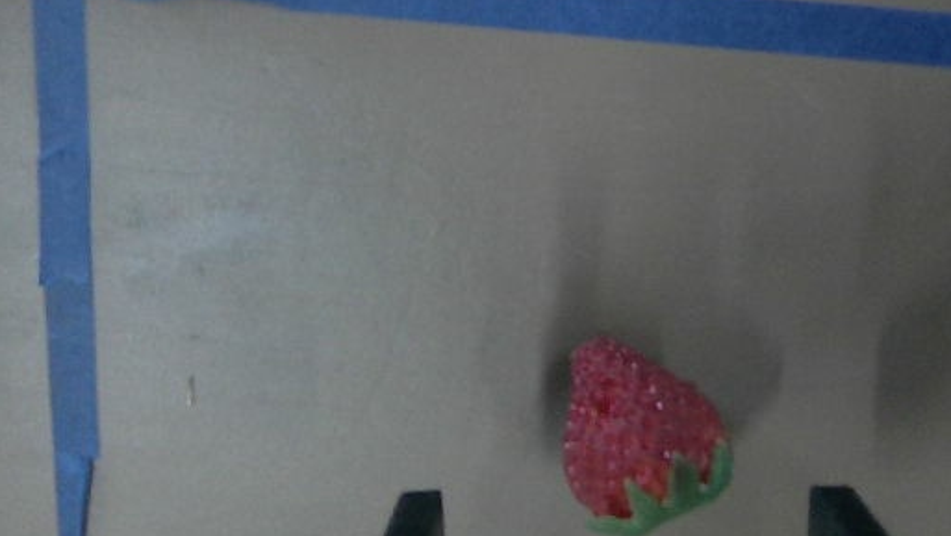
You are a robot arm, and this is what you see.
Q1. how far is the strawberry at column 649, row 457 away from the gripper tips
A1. The strawberry at column 649, row 457 is 1.8 cm away.

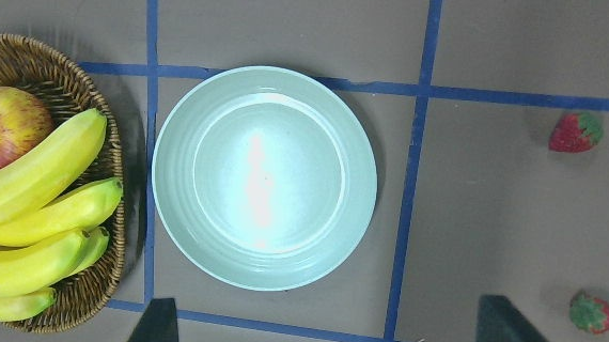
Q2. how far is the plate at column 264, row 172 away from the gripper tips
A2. The plate at column 264, row 172 is 29.2 cm away.

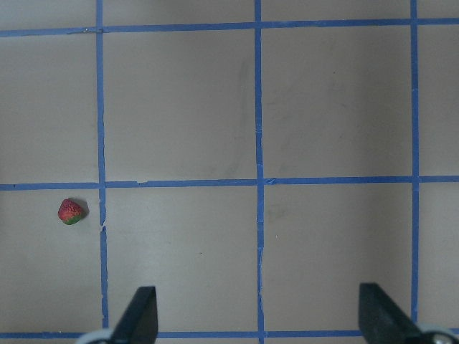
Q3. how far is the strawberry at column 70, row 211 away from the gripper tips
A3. The strawberry at column 70, row 211 is 40.9 cm away.

